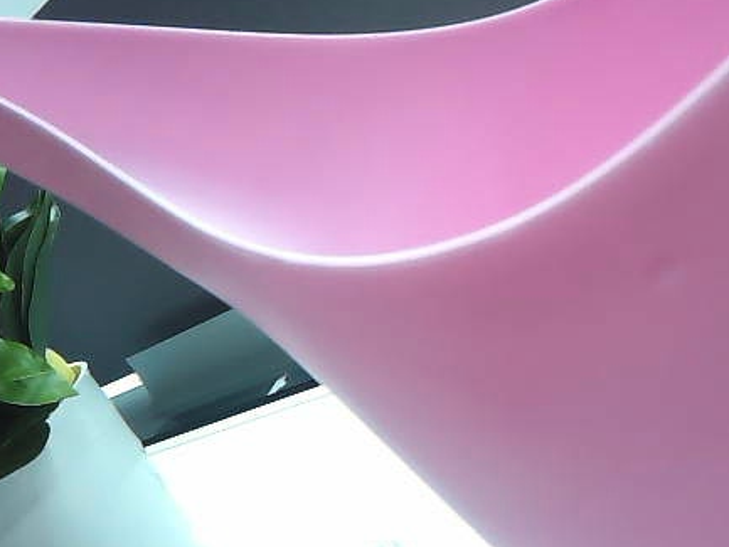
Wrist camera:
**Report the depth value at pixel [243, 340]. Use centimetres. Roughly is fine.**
About 70 centimetres.

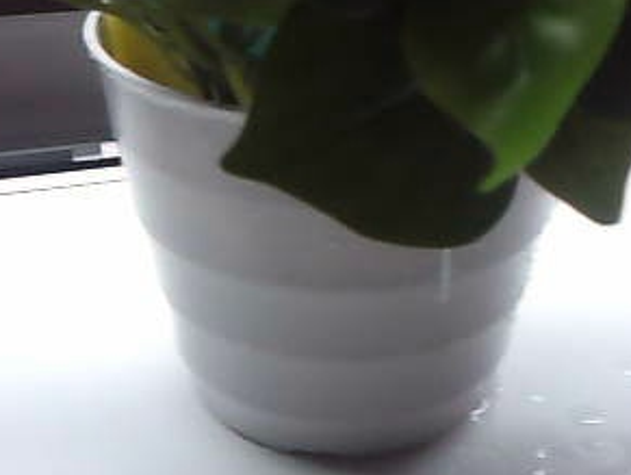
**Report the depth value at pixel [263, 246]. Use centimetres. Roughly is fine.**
About 26 centimetres.

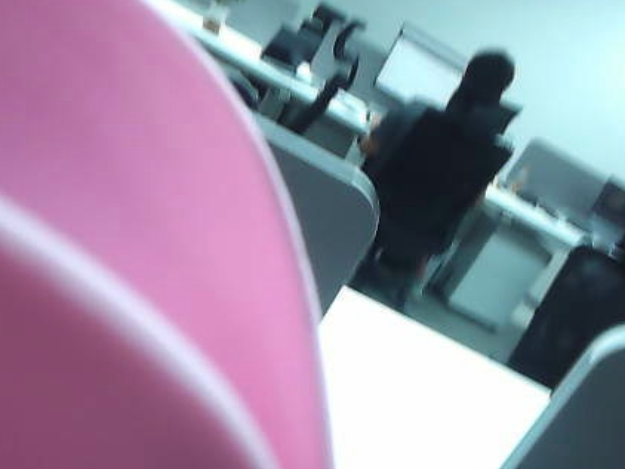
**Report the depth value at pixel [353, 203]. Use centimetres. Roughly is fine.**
About 51 centimetres.

